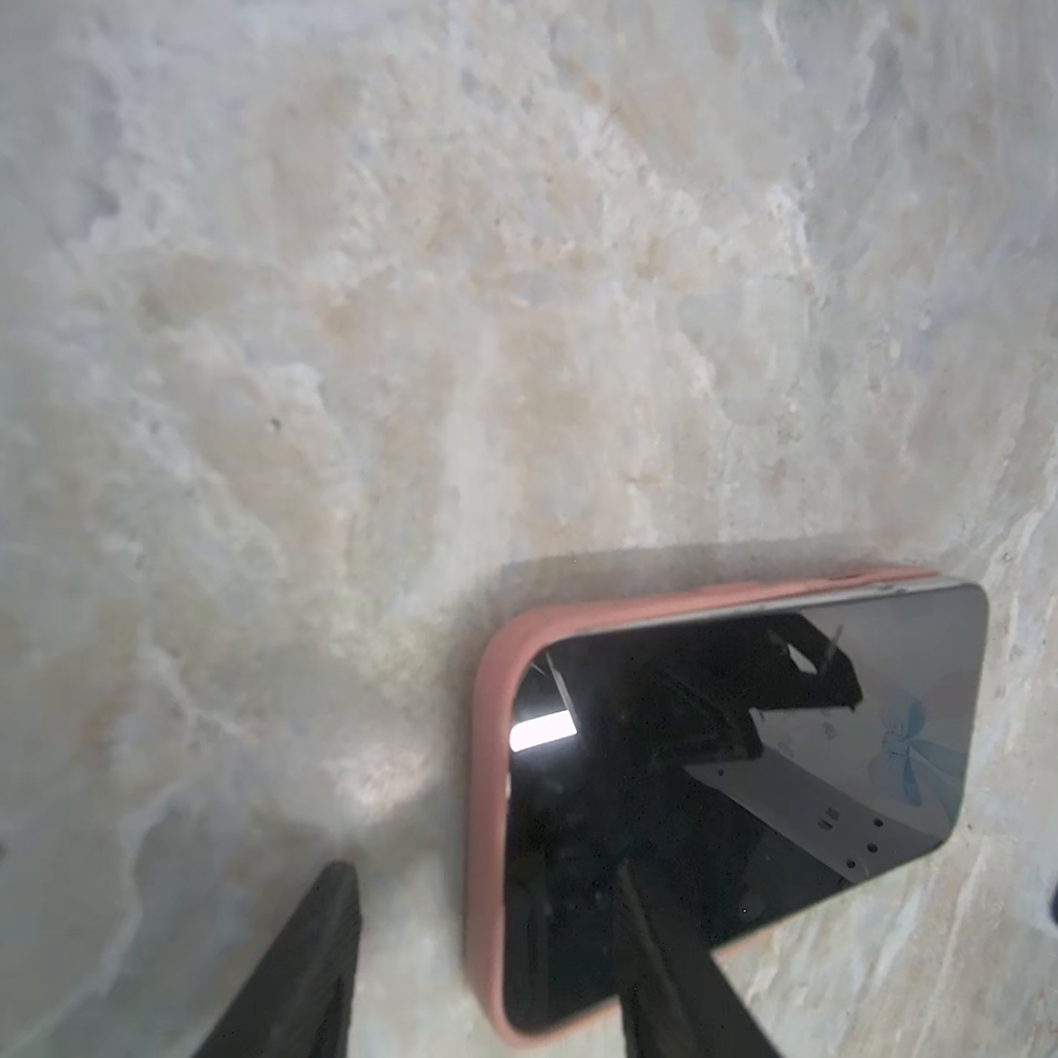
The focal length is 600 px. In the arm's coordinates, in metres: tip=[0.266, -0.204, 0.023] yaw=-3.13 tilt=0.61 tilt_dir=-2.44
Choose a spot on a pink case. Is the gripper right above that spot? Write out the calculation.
Pink case: pixel (484, 742)
Spot straight below the gripper: (455, 865)
Gap right in the image ≈ 0.003 m
Gap up in the image ≈ 0.021 m
Image right, in the arm's axes = (cos(yaw), sin(yaw)) = (cos(-3.13), sin(-3.13)) = (-1.000, -0.012)
Image up, in the arm's axes = (-sin(yaw), cos(yaw)) = (0.012, -1.000)
Move = gap right × image right + gap up × image up = 0.003 × (-1.000, -0.012) + 0.021 × (0.012, -1.000) = (-0.003, -0.021) m
Target = tip + move = (0.266, -0.204) + (-0.003, -0.021) = (0.263, -0.225) m
Distance to move = √((-0.003)² + (-0.021)²) = 0.021 m
Lined up (within 0.02 m)? 0.021 ≥ 0.02, so no
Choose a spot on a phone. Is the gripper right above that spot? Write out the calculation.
Phone: pixel (741, 770)
Spot straight below the gripper: (455, 865)
Gap right in the image ≈ 0.060 m
Gap up in the image ≈ 0.005 m
Image right, in the arm's axes = (cos(yaw), sin(yaw)) = (cos(-3.13), sin(-3.13)) = (-1.000, -0.012)
Image up, in the arm's axes = (-sin(yaw), cos(yaw)) = (0.012, -1.000)
Move = gap right × image right + gap up × image up = 0.060 × (-1.000, -0.012) + 0.005 × (0.012, -1.000) = (-0.060, -0.006) m
Target = tip + move = (0.266, -0.204) + (-0.060, -0.006) = (0.206, -0.210) m
Distance to move = √((-0.060)² + (-0.006)²) = 0.060 m
Lined up (within 0.02 m)? 0.060 ≥ 0.02, so no
